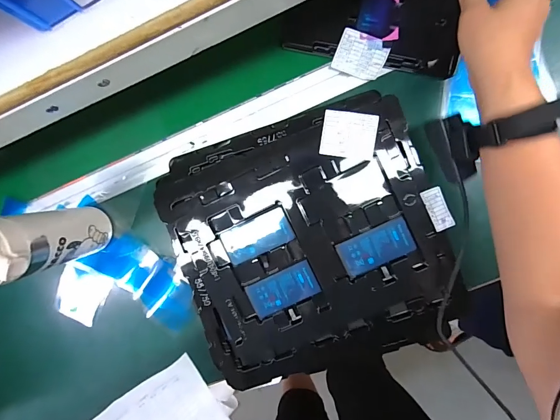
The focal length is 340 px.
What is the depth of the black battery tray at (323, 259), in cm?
41.7
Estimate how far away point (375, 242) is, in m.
0.40
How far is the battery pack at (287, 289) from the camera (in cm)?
41.1
